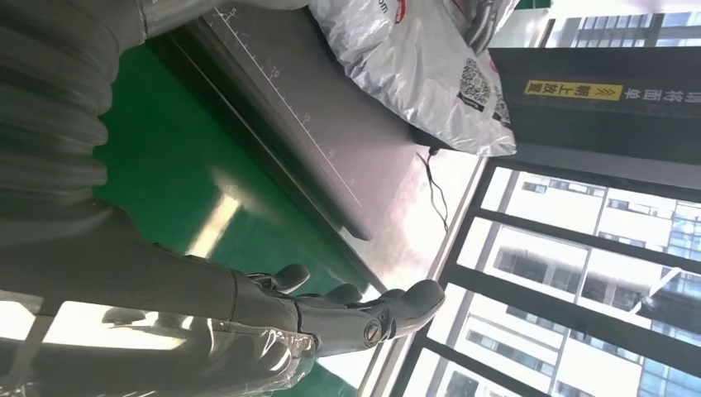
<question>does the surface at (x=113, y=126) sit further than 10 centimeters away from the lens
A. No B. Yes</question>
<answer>B.</answer>
